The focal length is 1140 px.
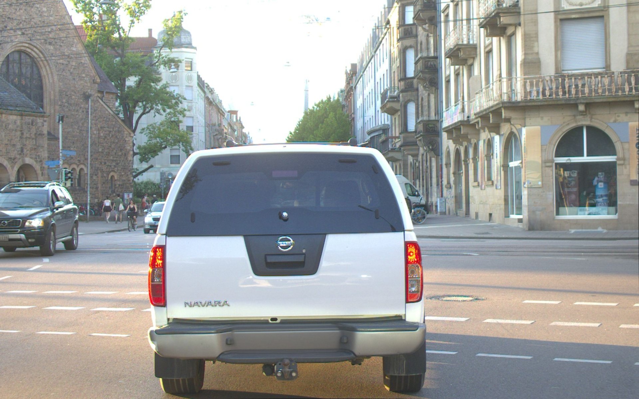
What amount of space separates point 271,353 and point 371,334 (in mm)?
635

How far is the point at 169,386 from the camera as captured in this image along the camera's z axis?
767cm

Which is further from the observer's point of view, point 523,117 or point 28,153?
point 28,153

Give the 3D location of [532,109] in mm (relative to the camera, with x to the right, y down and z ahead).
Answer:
(7834, -3112, 41625)

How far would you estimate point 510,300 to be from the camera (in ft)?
46.7

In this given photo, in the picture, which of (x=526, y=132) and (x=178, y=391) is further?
(x=526, y=132)

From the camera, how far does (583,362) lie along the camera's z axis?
951cm

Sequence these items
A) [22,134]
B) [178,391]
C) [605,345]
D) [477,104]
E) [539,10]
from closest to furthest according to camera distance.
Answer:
[178,391]
[605,345]
[539,10]
[477,104]
[22,134]

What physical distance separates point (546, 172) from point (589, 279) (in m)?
24.9

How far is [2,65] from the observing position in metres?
77.6

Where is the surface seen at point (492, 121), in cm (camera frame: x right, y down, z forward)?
(720, -300, 4684)

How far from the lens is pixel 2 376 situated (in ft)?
29.7

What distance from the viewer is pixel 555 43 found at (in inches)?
1628

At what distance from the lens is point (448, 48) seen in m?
64.7

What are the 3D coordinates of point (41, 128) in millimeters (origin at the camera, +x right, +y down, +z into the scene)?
(-16934, -4083, 69885)

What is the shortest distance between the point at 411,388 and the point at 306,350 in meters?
1.13

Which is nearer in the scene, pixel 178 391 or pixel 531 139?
pixel 178 391

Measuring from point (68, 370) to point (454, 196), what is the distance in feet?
181

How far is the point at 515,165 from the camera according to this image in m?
46.2

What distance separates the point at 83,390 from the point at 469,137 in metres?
49.7

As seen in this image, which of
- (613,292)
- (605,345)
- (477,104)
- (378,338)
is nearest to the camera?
(378,338)

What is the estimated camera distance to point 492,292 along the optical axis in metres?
15.1

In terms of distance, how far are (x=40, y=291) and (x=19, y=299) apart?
3.52ft
